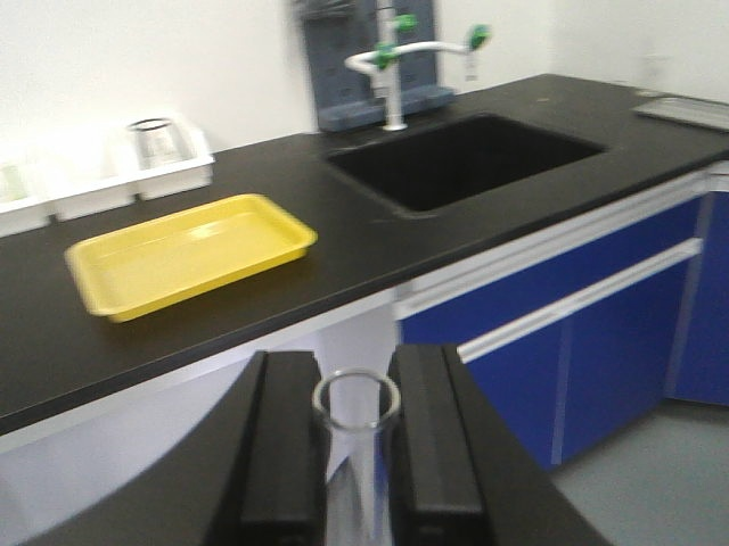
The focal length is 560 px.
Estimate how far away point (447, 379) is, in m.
0.107
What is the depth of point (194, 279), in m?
0.842
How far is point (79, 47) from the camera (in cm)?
116.4
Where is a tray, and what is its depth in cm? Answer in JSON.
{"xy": [142, 267], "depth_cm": 88.7}
